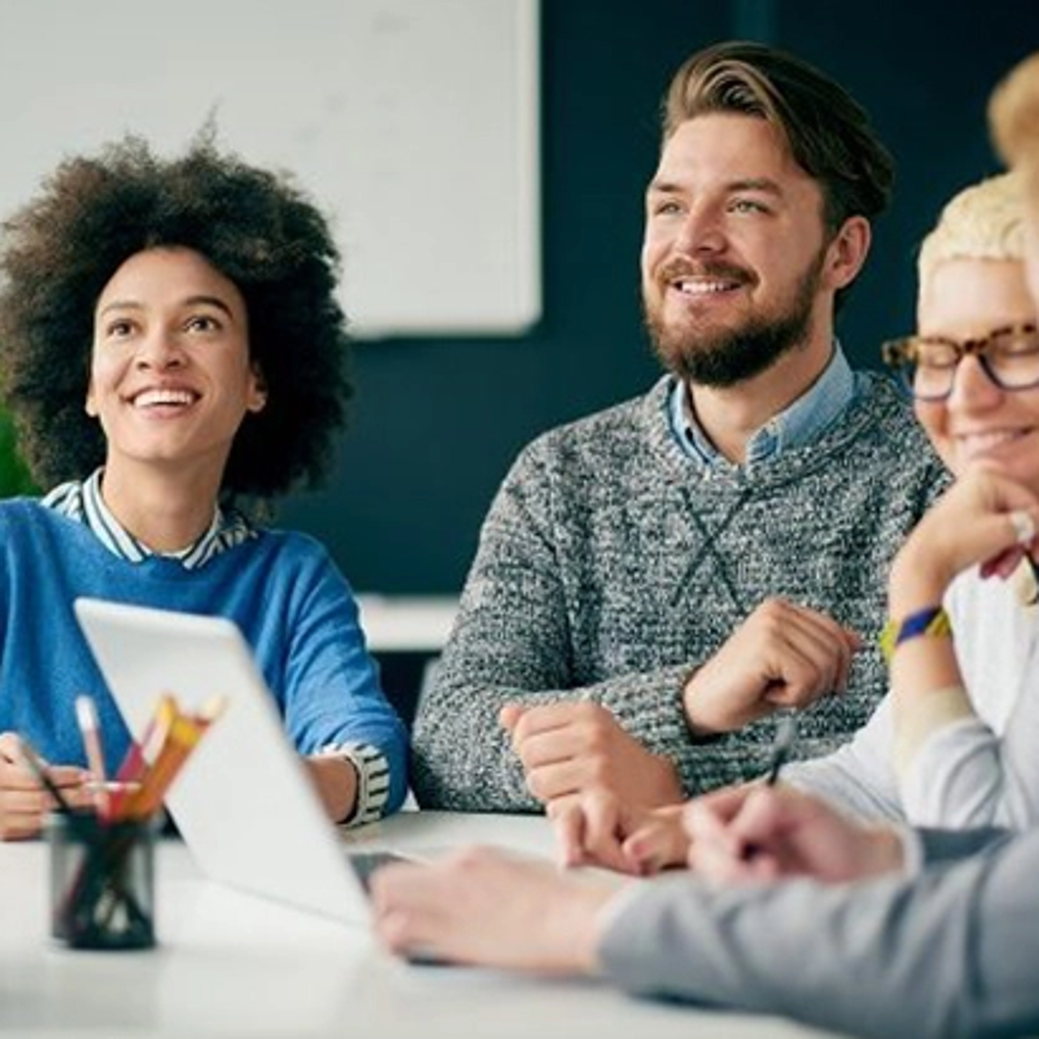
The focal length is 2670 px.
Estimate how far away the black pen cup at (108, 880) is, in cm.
179.9
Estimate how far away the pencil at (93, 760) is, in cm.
196.4
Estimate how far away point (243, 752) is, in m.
1.89
